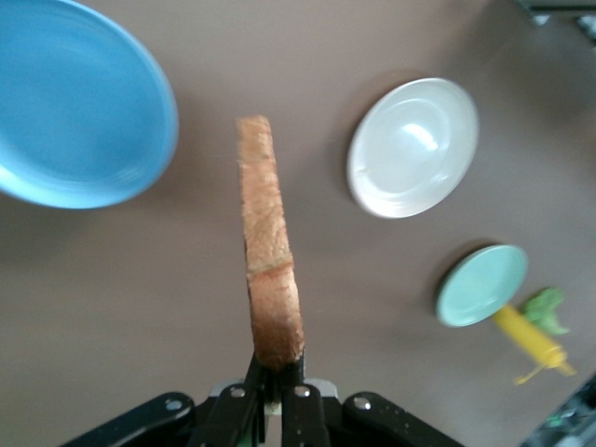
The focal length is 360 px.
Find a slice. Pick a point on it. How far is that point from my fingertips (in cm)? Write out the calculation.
Where the fingertips would meet: pixel (278, 363), depth: about 16.4 cm
Slice: pixel (269, 251), depth: about 13.1 cm
Forward = object depth - fingertip depth = 13.1 - 16.4 = -3.3 cm
Right of the fingertips: about -0.1 cm
Down from the fingertips: about -5.3 cm
Distance = sqrt(forward^2 + right^2 + down^2) = sqrt((-3.3)^2 + (-0.1)^2 + (-5.3)^2) = 6.2 cm
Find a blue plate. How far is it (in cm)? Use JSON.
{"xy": [79, 102], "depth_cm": 35.6}
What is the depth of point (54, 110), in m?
0.353
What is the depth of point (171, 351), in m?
0.566
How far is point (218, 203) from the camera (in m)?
0.468
